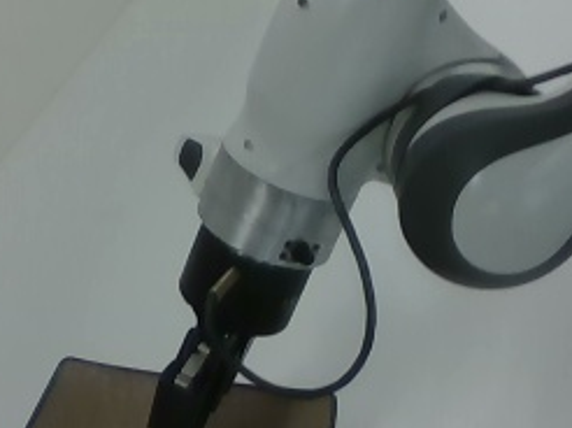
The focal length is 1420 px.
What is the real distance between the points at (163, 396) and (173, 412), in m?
0.014
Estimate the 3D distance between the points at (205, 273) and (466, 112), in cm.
19.2
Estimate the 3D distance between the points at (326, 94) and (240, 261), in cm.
13.7
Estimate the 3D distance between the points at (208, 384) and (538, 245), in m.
0.242
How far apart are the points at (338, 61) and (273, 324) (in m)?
0.175
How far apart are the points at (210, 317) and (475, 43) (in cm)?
22.2
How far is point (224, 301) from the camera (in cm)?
84.7
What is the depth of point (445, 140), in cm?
73.2
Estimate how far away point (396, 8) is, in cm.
75.9
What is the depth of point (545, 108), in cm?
71.7
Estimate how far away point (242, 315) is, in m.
0.850
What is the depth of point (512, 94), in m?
0.752
